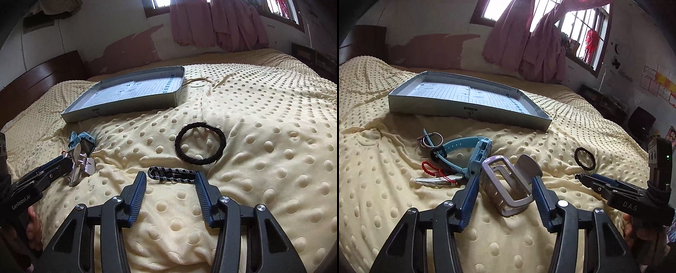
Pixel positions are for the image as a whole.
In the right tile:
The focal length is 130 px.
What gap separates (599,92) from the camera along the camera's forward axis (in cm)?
111.8

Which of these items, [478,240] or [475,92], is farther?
[475,92]

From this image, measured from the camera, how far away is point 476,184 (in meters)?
0.10

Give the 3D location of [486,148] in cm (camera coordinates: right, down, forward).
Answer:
(-2.3, 0.3, 15.0)

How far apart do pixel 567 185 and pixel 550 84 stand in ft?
4.21

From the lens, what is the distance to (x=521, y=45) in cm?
91.7

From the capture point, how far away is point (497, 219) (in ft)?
0.32

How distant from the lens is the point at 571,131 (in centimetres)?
34.5

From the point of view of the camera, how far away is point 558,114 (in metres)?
0.43

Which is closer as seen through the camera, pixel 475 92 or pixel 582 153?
pixel 582 153

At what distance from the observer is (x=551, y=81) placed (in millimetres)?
1240

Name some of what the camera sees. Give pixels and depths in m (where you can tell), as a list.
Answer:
- silver metal cuff bracelet [507,184]
- blue watch [469,155]
- red bead cord [431,169]
- silver clip [433,180]: 0.122 m
- shallow grey tray [465,108]: 0.207 m

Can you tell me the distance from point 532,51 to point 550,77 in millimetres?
370

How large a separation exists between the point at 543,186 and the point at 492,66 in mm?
1235

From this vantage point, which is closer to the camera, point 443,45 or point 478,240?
point 478,240

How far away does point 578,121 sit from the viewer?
1.431ft

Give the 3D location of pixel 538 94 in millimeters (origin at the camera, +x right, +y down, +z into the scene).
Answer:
(276, -429, 986)

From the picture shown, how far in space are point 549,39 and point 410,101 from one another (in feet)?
4.57
